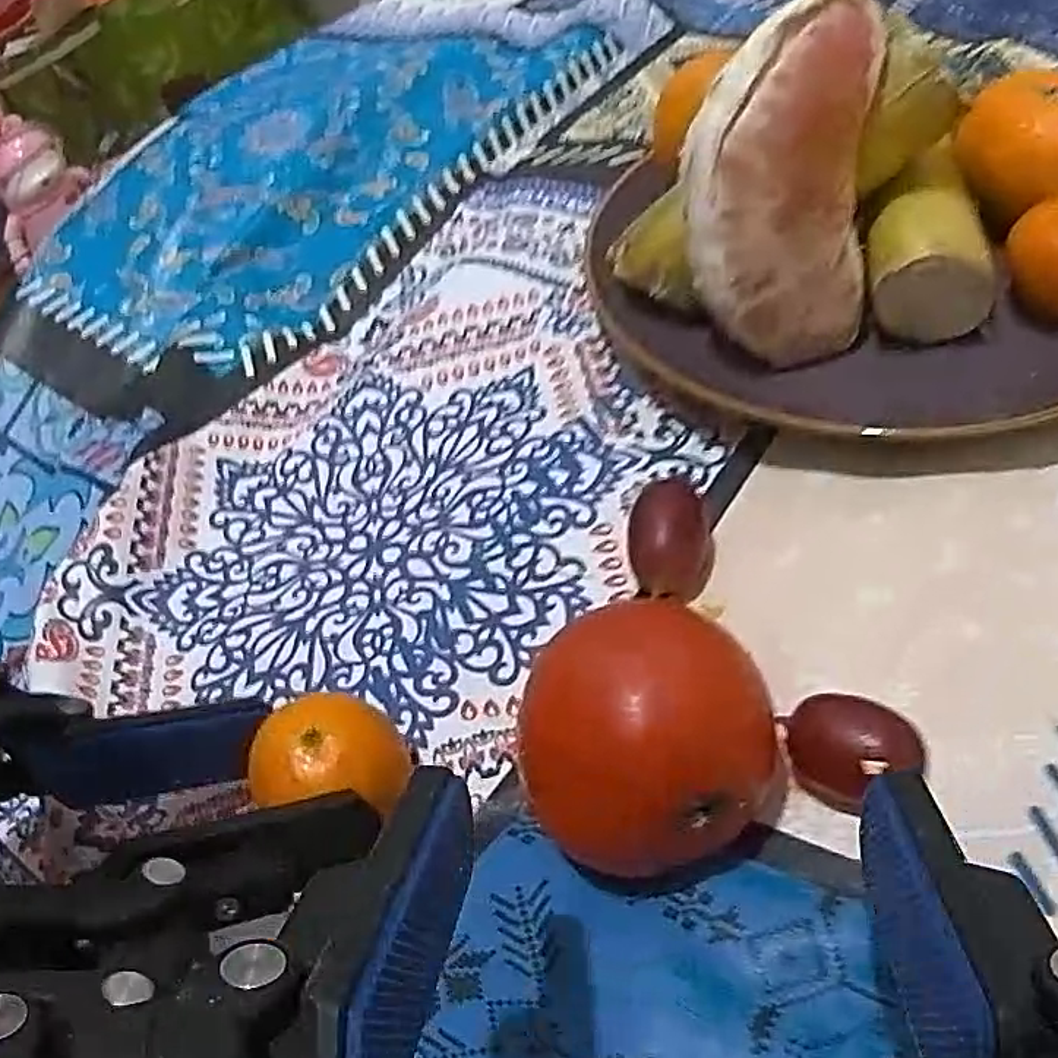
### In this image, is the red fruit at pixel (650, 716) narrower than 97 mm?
Yep.

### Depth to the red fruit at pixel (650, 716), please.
14.6 cm.

